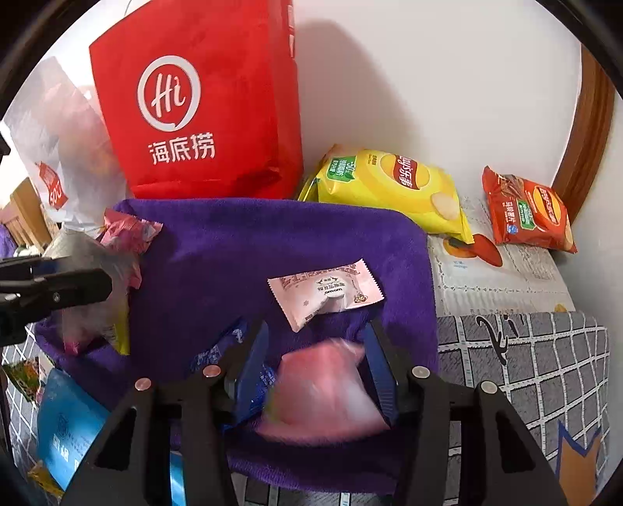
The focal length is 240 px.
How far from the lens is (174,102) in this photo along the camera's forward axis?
0.16m

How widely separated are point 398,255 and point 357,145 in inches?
7.63

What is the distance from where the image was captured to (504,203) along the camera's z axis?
9.20 inches

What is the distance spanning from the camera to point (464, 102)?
0.22m

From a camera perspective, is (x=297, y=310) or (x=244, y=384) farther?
(x=297, y=310)

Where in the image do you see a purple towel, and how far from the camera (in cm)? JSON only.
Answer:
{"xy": [253, 241], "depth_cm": 22.1}

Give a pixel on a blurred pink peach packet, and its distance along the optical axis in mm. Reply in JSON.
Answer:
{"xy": [322, 389], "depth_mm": 88}

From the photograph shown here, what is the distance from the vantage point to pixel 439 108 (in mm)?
239

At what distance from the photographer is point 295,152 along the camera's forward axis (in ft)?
0.85

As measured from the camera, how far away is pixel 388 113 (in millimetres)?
258

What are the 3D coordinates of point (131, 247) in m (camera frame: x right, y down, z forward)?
(-0.168, -0.016, 0.170)

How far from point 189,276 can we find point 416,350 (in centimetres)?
19.2

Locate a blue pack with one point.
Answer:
(66, 420)

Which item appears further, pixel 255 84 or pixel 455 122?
pixel 455 122

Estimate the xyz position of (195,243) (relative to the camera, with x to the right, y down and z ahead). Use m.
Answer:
(-0.124, -0.022, 0.223)

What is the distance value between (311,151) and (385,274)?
0.22 m

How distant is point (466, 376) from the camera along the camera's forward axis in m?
0.13

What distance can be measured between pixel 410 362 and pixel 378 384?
0.01 metres

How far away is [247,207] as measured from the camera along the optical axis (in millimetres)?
217

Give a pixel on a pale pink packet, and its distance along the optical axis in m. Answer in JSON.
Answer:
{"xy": [326, 292], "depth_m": 0.161}
